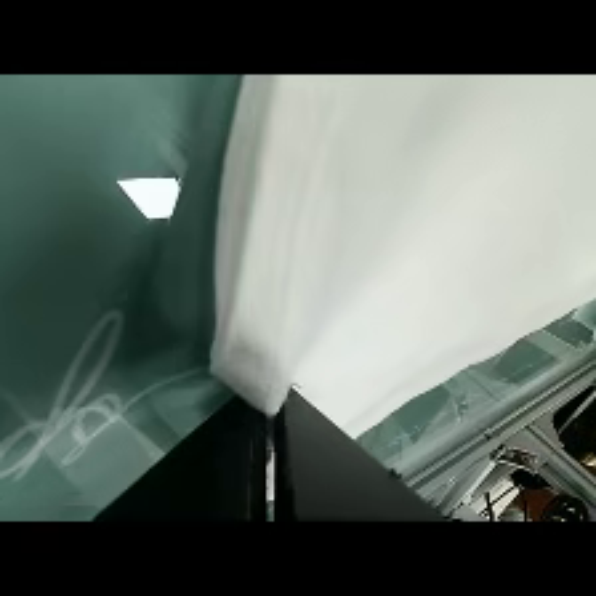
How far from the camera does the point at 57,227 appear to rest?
105 millimetres

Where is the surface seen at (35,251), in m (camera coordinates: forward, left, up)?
(0.105, 0.040, 0.009)

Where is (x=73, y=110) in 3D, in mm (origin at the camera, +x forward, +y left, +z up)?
(93, 30, 29)

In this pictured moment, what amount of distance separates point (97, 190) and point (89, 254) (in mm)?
13

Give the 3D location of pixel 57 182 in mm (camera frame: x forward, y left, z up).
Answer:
(99, 34, 20)

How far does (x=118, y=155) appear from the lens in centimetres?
10.3

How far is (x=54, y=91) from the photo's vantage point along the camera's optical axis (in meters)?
0.09

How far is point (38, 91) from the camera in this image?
0.290 feet

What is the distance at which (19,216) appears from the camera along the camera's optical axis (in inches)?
3.90

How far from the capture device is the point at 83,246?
110mm

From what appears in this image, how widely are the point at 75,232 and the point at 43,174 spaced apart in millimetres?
13

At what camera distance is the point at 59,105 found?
92mm

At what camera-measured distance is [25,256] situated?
10.4 centimetres

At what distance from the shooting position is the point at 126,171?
0.11 metres
